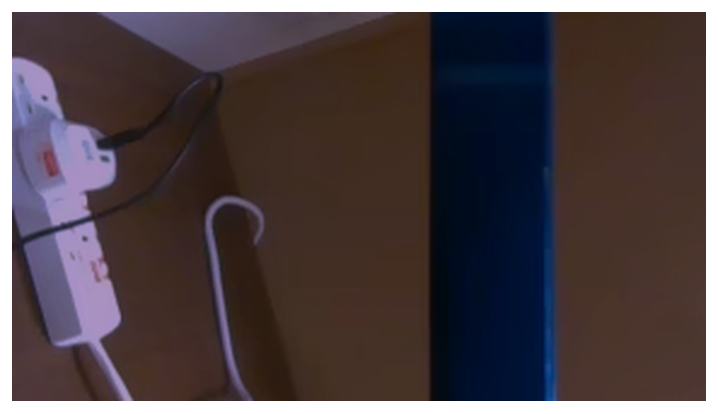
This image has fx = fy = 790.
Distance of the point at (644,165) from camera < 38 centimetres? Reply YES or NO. NO
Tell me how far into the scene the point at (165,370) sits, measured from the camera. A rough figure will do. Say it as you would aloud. seventy-three centimetres
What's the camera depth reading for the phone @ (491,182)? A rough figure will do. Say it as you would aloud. seven centimetres
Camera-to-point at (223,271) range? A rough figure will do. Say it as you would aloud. ninety-two centimetres
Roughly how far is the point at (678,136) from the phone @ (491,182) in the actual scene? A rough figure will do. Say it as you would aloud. ninety-three centimetres
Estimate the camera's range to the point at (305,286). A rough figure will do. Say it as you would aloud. one hundred three centimetres
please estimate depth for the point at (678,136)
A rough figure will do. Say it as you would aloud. ninety-two centimetres
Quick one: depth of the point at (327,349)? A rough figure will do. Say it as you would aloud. one hundred two centimetres
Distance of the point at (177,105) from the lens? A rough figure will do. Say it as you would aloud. ninety-three centimetres
